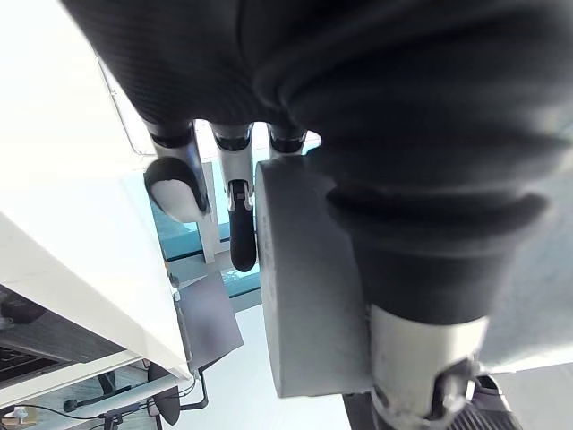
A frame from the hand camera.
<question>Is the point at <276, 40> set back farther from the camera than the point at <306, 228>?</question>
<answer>no</answer>
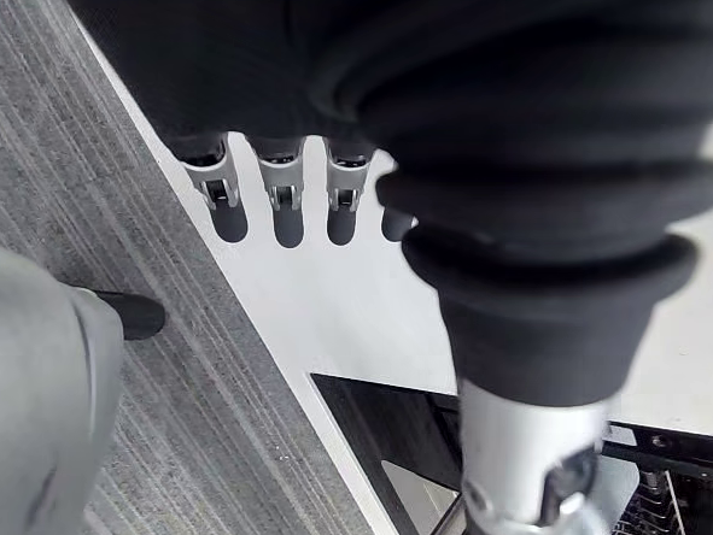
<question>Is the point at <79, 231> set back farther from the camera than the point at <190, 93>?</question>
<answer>yes</answer>
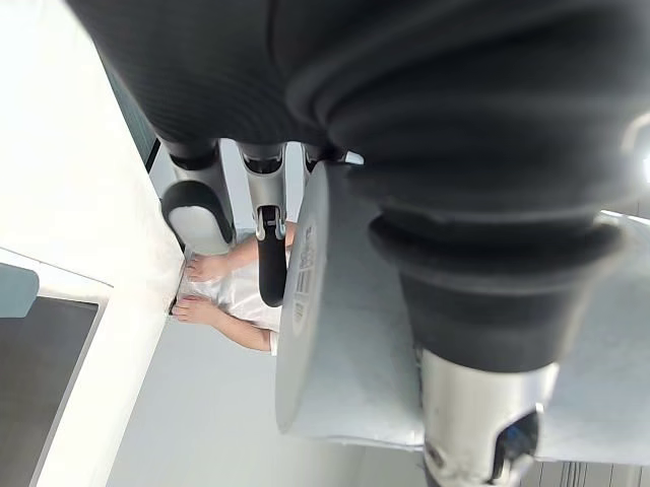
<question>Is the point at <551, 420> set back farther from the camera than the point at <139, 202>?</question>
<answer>no</answer>
